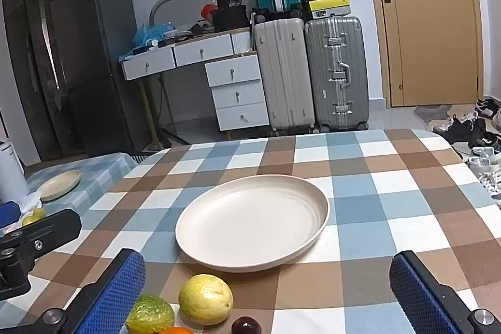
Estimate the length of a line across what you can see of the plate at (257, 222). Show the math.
Physical span ≈ 19.5 cm
Edges: (176, 239), (329, 208)
Span in the image = √((329 - 176)² + (239 - 208)²) = 156 px
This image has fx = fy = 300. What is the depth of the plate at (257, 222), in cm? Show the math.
Depth = focal length · physical span / span in the image = 300 · 19.5 / 156 = 37.5 cm
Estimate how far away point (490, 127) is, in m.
1.535
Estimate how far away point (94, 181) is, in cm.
87.6
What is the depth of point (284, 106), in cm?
185.7
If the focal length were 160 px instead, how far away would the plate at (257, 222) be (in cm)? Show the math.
Depth = focal length · physical span / span in the image = 160 · 19.5 / 156 = 20.0 cm
